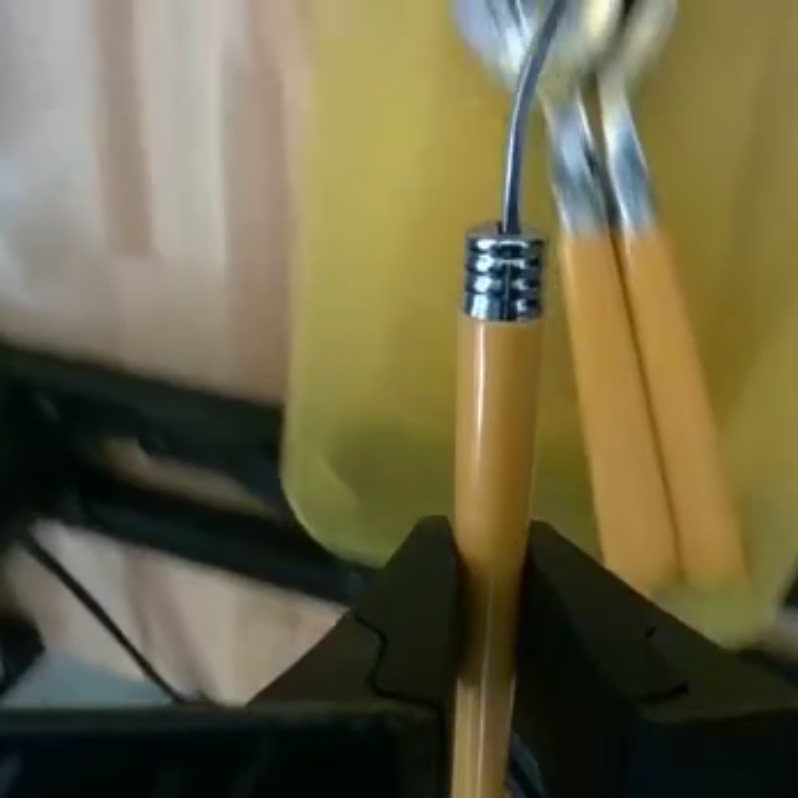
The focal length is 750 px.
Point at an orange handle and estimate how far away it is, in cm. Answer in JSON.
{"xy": [709, 530], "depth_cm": 19.1}
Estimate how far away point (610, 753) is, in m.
0.067
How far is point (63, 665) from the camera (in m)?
0.393
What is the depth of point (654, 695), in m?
0.060
